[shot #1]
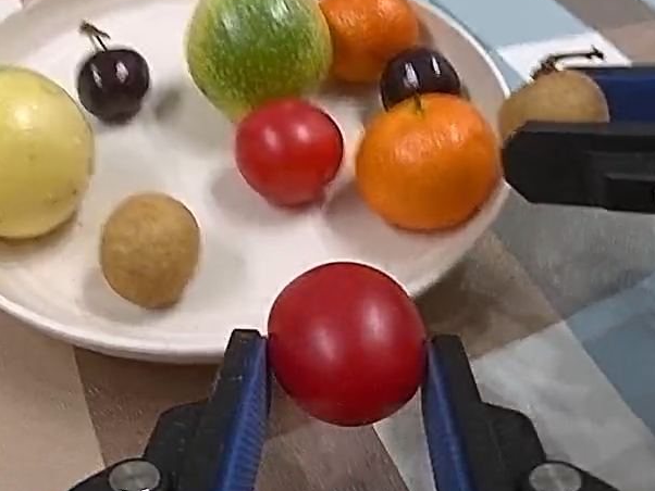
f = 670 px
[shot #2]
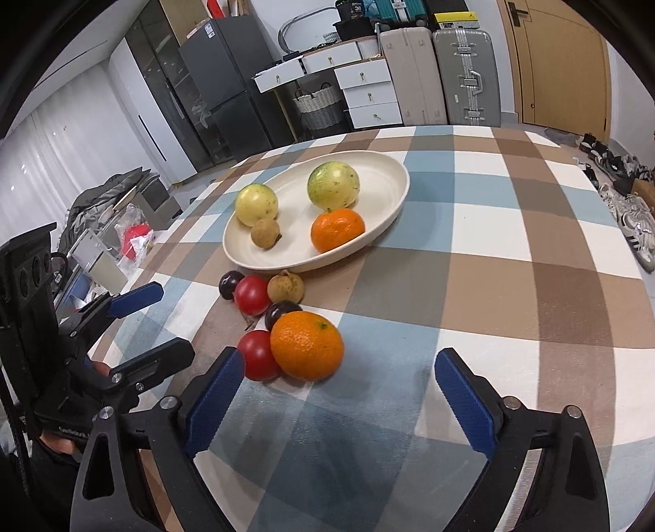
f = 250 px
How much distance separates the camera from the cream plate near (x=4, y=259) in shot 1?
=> 172 mm
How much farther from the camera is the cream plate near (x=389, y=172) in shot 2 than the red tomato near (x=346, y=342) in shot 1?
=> 135 mm
